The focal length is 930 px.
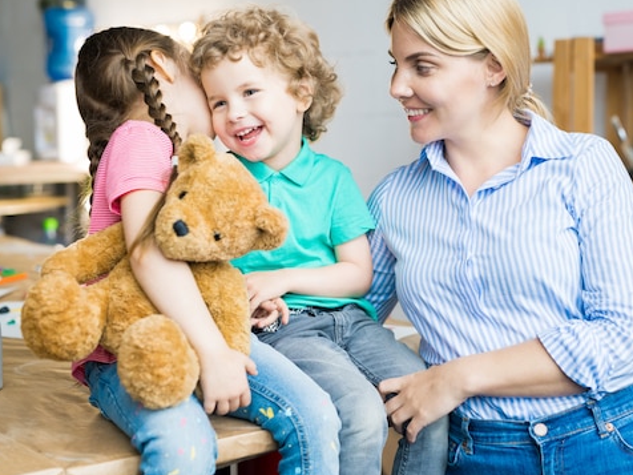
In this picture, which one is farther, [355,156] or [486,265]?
[355,156]

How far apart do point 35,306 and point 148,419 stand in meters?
0.19

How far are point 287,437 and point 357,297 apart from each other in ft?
1.24

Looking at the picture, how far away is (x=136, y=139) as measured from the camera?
127 centimetres

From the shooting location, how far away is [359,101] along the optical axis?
3.76 meters

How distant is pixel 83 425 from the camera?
1.24 metres

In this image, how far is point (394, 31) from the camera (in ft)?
4.74

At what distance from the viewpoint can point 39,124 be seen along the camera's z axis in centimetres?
533

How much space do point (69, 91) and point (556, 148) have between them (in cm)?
415

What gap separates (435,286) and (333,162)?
0.95ft

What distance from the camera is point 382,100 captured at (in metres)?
3.64

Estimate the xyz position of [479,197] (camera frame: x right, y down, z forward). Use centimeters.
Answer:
(25, -6, 142)

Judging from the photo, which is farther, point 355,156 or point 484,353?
point 355,156

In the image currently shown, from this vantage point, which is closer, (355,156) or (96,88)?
(96,88)

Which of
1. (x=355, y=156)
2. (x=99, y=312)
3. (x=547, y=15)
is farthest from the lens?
(x=355, y=156)

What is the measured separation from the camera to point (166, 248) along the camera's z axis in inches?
44.9

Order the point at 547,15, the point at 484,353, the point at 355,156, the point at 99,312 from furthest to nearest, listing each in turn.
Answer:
the point at 355,156
the point at 547,15
the point at 484,353
the point at 99,312

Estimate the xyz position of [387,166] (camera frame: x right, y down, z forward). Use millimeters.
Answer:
(279, -276, 3639)

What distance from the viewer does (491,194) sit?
1412 millimetres

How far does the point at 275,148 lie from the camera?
148 centimetres

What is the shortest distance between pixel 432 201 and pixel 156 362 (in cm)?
58

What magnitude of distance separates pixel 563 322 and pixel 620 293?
0.09 metres

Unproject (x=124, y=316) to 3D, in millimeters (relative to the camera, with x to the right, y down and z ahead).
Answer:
(-238, 97, 1165)
